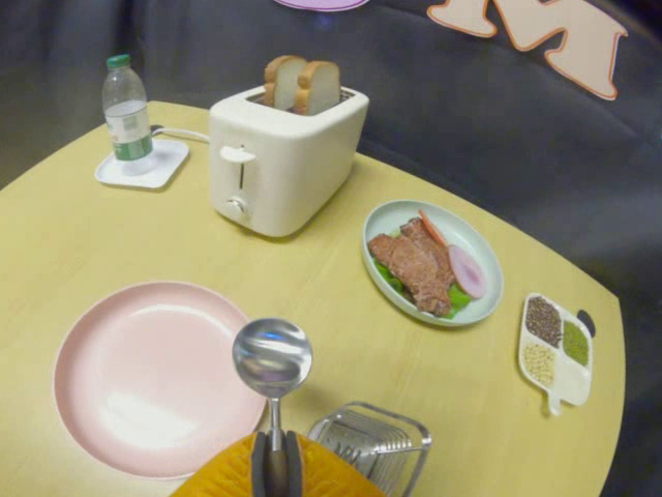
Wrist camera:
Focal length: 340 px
### Depth reading at point (390, 215), in mm?
481

### What's the distance between point (241, 174) and point (486, 88), in mm?
470

### Can you see the white toaster? Yes or no?
yes

### Give a pixel on the pink plate, and its distance along the optical axis in mm.
(139, 373), 267 millimetres

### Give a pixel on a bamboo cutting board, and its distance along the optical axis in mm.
bamboo cutting board not visible

### Locate a yellow table with one point.
(4, 259)

